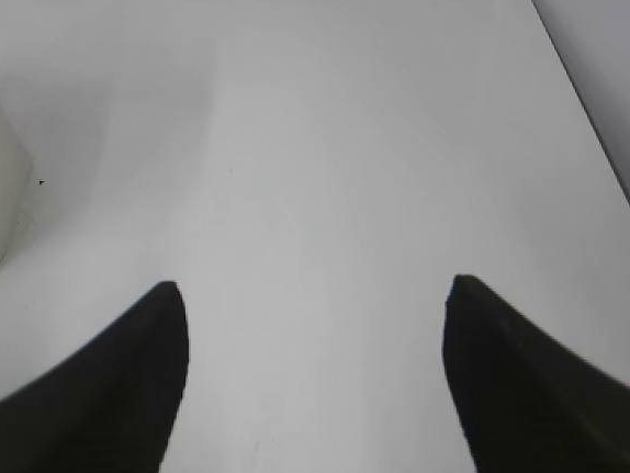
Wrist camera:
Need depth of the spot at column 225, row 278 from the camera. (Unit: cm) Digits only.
37.4
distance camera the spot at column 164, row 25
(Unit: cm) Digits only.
52.2
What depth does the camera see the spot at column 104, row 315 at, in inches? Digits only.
14.0
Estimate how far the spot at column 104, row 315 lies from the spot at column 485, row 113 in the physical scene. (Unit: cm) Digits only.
35.6
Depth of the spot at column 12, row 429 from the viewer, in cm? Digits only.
7.0
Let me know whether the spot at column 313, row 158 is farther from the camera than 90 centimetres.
no
